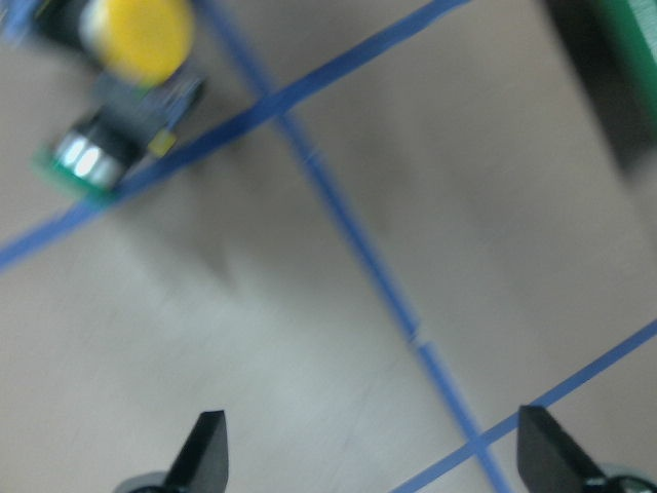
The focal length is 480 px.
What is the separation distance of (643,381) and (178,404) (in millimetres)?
293

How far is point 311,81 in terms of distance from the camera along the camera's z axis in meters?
0.24

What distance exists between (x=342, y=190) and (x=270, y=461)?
15.9 centimetres

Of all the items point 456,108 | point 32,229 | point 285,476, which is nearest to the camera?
point 32,229

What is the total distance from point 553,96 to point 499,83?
33mm

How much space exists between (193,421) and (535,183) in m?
0.23

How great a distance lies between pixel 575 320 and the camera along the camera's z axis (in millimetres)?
293

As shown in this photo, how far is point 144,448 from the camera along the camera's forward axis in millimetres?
263

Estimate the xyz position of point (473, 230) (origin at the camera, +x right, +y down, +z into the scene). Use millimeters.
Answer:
(81, -10, 269)

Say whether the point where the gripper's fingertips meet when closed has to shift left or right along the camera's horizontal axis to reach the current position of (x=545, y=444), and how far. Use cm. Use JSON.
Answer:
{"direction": "right", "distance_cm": 4.4}

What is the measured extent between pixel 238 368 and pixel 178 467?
0.15 m

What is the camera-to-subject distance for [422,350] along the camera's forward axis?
27.7 cm

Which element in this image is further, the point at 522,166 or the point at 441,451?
the point at 441,451

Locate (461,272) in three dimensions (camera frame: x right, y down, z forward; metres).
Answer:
(0.074, 0.014, 0.272)

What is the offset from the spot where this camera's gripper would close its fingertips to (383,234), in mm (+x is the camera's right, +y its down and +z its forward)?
(16, -65, 100)

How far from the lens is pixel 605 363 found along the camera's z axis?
303mm

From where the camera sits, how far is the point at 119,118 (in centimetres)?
21.9

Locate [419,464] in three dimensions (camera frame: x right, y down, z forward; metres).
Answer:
(0.054, 0.132, 0.291)

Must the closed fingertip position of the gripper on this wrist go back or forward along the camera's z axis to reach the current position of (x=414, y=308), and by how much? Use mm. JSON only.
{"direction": "forward", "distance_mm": 112}

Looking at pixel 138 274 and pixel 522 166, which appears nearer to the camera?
pixel 138 274

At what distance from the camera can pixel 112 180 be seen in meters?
0.23

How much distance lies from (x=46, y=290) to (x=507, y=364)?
26.0cm

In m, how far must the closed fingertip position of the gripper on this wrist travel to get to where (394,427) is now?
0.13

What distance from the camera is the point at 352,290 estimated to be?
263 millimetres

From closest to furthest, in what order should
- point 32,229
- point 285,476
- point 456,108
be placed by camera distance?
point 32,229 → point 456,108 → point 285,476

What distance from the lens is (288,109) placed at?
24.2 cm

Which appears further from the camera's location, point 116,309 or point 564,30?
point 564,30
